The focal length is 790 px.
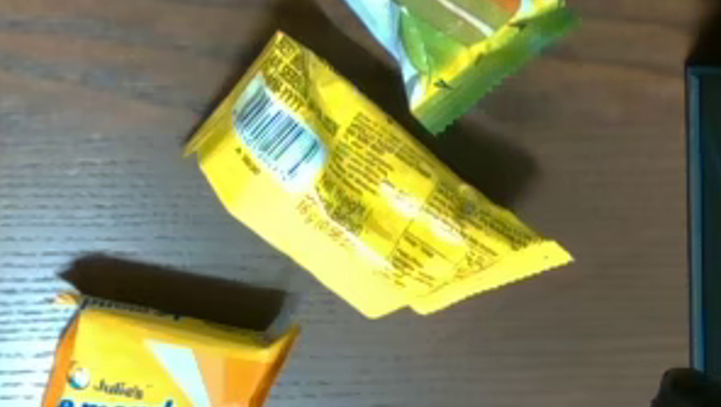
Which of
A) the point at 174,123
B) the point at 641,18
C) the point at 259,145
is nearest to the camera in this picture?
the point at 259,145

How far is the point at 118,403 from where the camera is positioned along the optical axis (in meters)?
0.23

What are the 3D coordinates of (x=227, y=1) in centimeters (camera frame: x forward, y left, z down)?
(23.6, 4.1, -6.2)

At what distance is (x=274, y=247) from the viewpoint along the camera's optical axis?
0.24m

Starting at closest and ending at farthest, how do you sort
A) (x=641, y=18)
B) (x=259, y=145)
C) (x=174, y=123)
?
(x=259, y=145) → (x=174, y=123) → (x=641, y=18)

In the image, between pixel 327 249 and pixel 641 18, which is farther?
pixel 641 18

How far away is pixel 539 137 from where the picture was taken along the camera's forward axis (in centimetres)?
26.7

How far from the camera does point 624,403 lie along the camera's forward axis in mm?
297

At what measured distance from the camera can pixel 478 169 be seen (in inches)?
10.43

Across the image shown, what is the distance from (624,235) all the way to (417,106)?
97 millimetres

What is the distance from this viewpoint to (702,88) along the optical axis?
26.5 cm

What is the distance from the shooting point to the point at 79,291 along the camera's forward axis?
24.8 centimetres

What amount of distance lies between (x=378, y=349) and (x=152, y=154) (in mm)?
100

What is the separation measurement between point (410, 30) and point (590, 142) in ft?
0.28

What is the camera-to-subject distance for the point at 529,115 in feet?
0.87

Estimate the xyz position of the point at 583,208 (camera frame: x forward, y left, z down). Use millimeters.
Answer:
(276, -74, 1)

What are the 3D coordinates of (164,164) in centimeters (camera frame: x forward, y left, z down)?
(24.4, 6.2, -1.2)

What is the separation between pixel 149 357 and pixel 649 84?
7.17 inches

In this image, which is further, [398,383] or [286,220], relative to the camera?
[398,383]

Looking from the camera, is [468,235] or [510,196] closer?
[468,235]

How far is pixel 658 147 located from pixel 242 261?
0.472ft

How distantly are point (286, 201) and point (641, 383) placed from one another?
15.2cm

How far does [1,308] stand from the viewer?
24.5 cm
